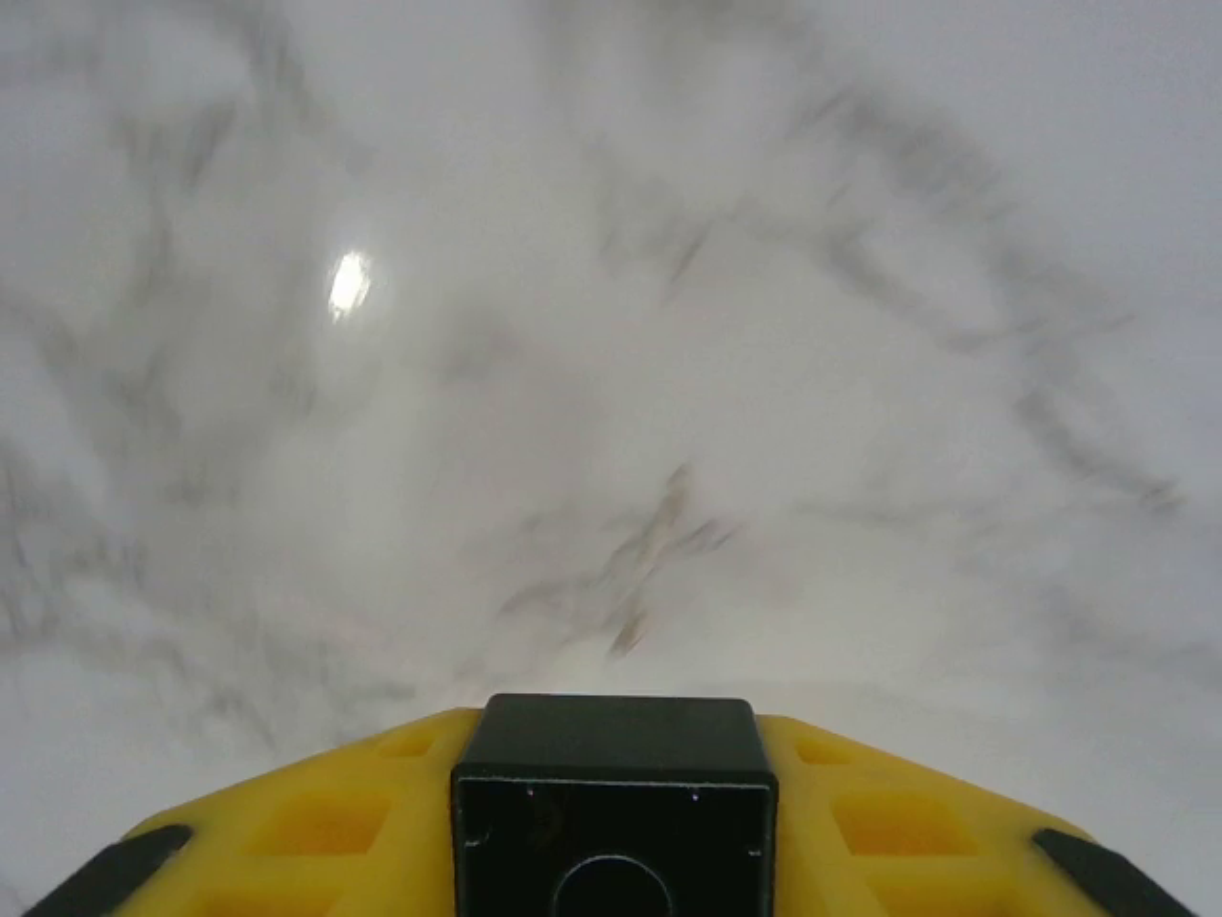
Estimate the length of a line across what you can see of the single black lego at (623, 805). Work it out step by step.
Real size ≈ 3.0 cm
Opposite edges: (453, 805), (776, 805)
Size in pixels = 776 - 453 = 323 px
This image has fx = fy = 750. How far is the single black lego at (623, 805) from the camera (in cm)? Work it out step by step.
Depth = focal length × real size / size in pixels = 750 × 3.0 / 323 = 7.0 cm
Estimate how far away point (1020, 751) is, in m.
0.12
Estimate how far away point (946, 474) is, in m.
0.12
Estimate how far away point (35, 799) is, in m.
0.15
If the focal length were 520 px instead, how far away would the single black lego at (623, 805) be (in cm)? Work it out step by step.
Depth = focal length × real size / size in pixels = 520 × 3.0 / 323 = 4.8 cm
